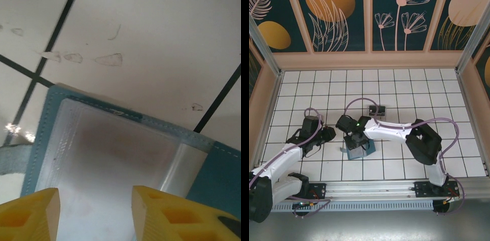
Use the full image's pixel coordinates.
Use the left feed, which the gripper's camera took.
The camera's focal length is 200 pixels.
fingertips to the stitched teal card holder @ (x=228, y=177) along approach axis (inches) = 0.7
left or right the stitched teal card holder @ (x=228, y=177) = right
